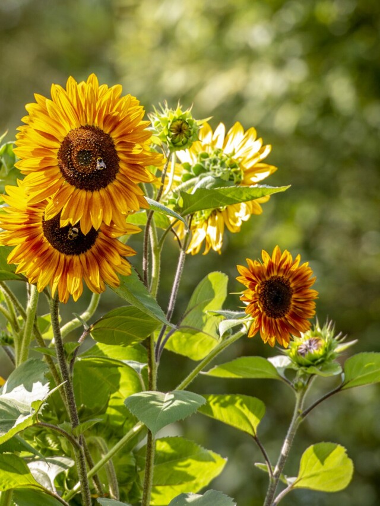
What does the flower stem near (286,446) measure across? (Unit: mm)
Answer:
8 millimetres
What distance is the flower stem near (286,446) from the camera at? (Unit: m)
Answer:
1.128 metres
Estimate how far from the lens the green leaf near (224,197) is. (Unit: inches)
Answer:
39.9 inches
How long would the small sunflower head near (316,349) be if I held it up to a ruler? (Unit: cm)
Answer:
6.8 centimetres
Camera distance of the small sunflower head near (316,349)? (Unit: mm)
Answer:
1181 millimetres
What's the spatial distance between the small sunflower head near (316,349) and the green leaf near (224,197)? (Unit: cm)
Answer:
24.4 centimetres
